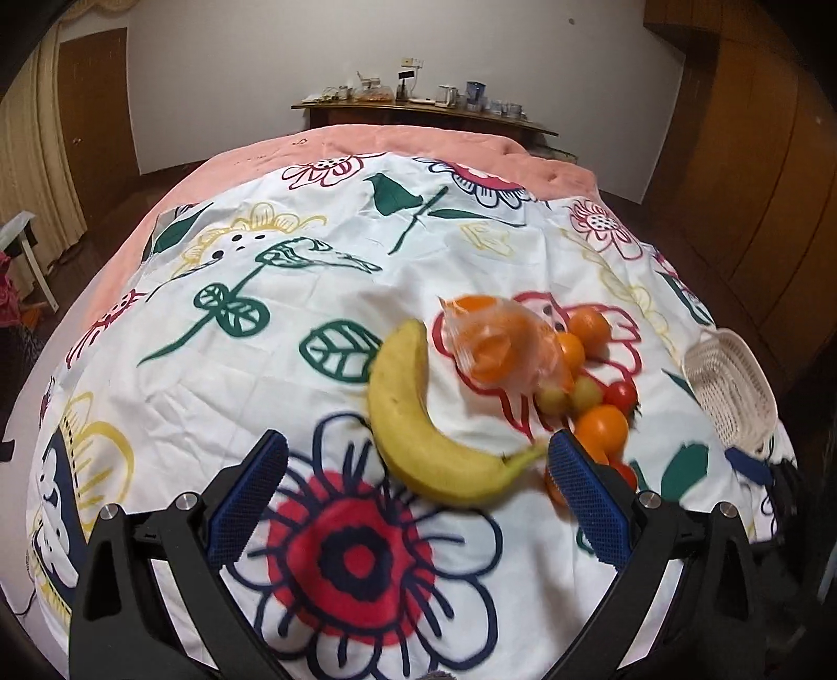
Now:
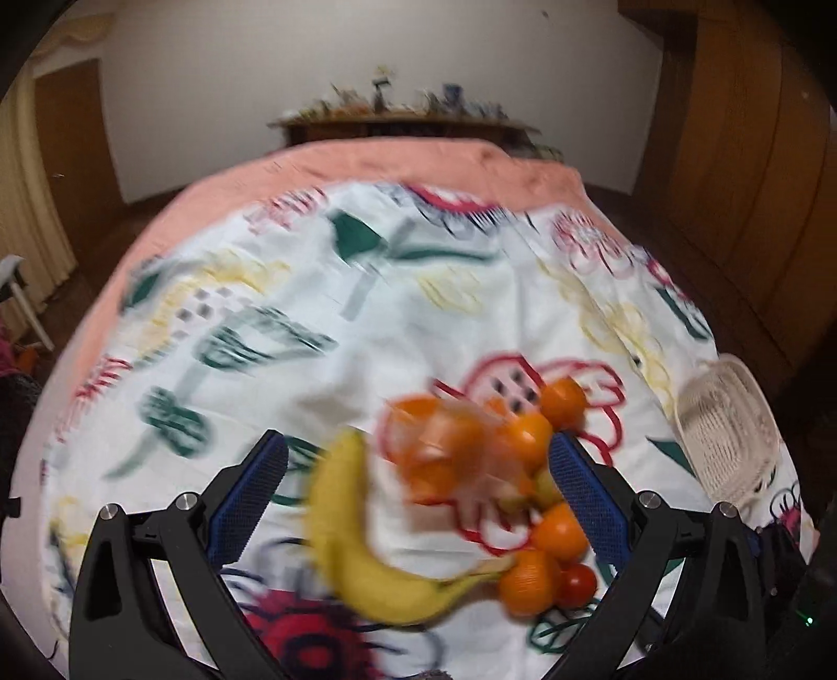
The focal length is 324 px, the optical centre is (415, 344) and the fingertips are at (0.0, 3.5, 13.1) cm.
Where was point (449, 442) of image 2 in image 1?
[508, 327]
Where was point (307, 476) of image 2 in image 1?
[368, 359]
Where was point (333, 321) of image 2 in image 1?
[375, 255]
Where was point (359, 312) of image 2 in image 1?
[401, 248]
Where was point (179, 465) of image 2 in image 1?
[231, 344]
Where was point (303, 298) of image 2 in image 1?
[343, 238]
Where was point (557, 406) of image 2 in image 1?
[586, 331]
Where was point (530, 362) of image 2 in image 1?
[558, 302]
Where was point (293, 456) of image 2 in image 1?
[356, 340]
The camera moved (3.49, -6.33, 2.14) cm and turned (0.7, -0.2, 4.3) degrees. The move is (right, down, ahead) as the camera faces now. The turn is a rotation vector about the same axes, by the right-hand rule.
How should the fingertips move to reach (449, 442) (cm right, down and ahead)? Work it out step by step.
Same point in image 1: (508, 327)
Lens distortion: small
Without the rotation = (508, 327) rotated by (-0.7, 0.2, -4.3) degrees = (508, 324)
Disparity in y = 324 − 442 = -118 px
Pixels from centre = 324 − 344 = -20 px
Depth = (focal length × move down − pixels from centre × move ahead) ÷ disparity = (324 × (-6.33) − (-20) × 2.14) ÷ (-118) = (-2050.92 − (-42.8)) ÷ (-118) = -2008.12 ÷ (-118) = 17.0 cm
Right of the camera ≈ 1.9 cm
Down from the camera ≈ 5.3 cm
Offset = (right, down, depth) − fingertips = (1.9, 5.3, 17.0) − (0.0, 3.5, 13.1) = (1.9, 1.8, 3.9) cm
Would the fingertips close on that exact spot? no
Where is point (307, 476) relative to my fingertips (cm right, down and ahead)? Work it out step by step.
Same point in image 1: (368, 359)
Lens distortion: too large to triangulate
Estimated depth ≈ 16.8 cm
Right of the camera ≈ -6.2 cm
Down from the camera ≈ 7.6 cm
Offset = (right, down, depth) − fingertips = (-6.2, 7.6, 16.8) − (0.0, 3.5, 13.1) = (-6.2, 4.1, 3.7) cm
Would the fingertips close on that exact spot? no
